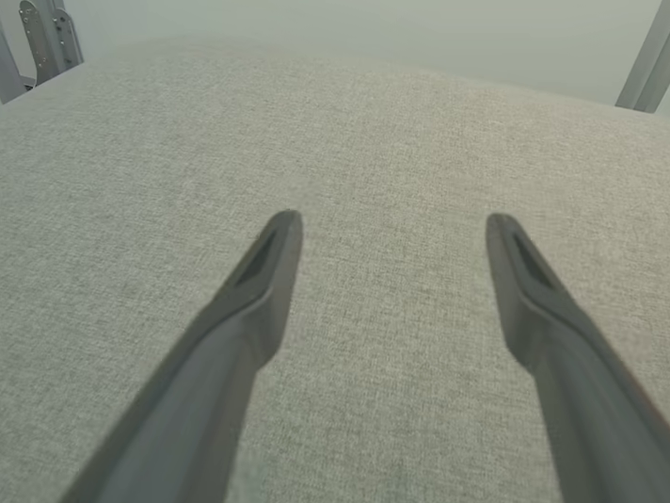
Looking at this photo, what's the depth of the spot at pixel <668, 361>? 0.196 m
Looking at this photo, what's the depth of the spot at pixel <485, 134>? 0.322 m
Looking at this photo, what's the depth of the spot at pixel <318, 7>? 0.698 m
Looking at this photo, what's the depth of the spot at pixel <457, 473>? 0.170 m
